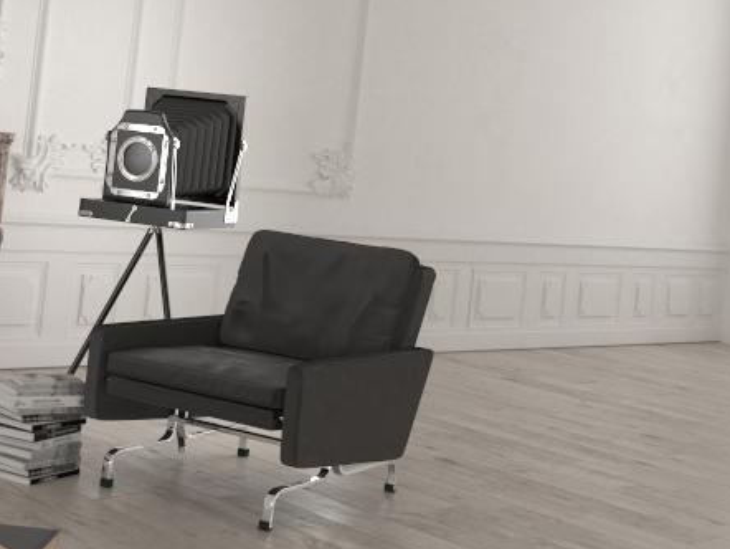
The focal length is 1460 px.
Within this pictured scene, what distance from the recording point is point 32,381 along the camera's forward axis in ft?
18.3

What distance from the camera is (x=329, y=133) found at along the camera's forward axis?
914 centimetres

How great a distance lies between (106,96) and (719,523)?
3.97 meters

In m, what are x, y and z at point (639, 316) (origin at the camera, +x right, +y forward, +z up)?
(2.19, 11.71, -0.33)

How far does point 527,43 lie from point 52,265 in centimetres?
408

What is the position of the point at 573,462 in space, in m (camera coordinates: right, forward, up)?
(0.97, 6.92, -0.86)

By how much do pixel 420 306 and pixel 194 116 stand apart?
4.40ft

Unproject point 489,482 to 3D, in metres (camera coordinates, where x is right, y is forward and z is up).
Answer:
(0.53, 6.33, -0.87)

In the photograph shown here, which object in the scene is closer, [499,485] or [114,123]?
[499,485]

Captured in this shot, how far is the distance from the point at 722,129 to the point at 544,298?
103 inches

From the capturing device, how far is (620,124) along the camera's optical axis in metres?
11.2

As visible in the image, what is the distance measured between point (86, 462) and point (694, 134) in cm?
735

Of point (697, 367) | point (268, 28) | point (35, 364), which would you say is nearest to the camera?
point (35, 364)

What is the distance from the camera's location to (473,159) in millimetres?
10105

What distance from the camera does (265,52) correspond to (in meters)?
8.69

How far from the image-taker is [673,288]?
12.0 m

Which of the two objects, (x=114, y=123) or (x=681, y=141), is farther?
(x=681, y=141)

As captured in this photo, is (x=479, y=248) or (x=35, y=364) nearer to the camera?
(x=35, y=364)

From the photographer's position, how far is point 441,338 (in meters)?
10.1

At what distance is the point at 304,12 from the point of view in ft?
29.1

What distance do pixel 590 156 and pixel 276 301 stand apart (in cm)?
551

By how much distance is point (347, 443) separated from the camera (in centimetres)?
540

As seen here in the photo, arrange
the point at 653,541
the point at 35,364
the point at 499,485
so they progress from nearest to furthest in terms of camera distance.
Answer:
1. the point at 653,541
2. the point at 499,485
3. the point at 35,364
